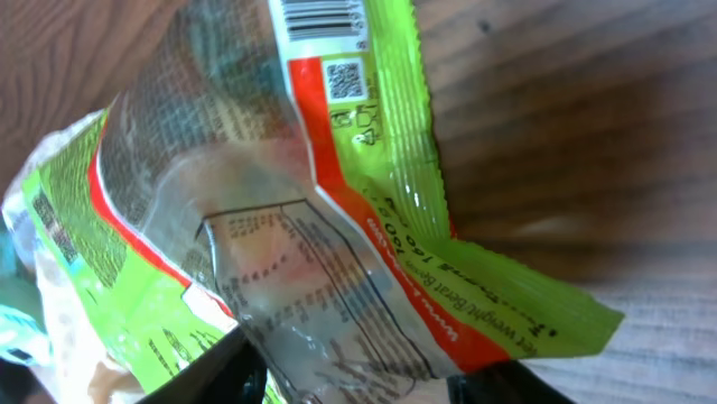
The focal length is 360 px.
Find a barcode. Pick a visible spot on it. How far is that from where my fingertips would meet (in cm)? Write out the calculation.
Where the fingertips would meet: at (354, 334), depth ≈ 9.5 cm
Barcode: at (319, 18), depth ≈ 8.5 cm
Forward = object depth - fingertip depth = 8.5 - 9.5 = -1.0 cm
Right of the fingertips ≈ -0.8 cm
Down from the fingertips ≈ -7.8 cm
Straight-line distance = sqrt(forward^2 + right^2 + down^2) = sqrt((-1.0)^2 + (-0.8)^2 + (-7.8)^2) = 7.9 cm
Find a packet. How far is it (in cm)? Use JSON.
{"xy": [240, 208], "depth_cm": 7.6}
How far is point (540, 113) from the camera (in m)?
0.091
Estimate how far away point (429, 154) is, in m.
0.101
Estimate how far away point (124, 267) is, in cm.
11.0
